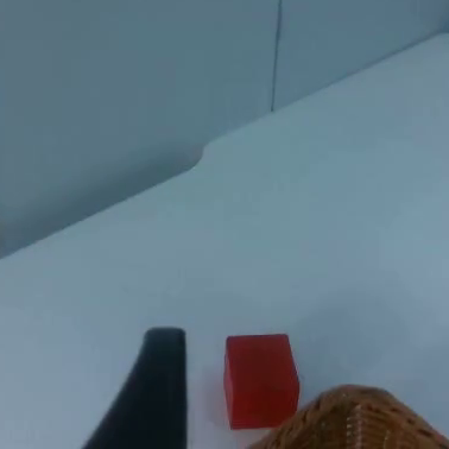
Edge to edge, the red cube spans 5.3 cm.
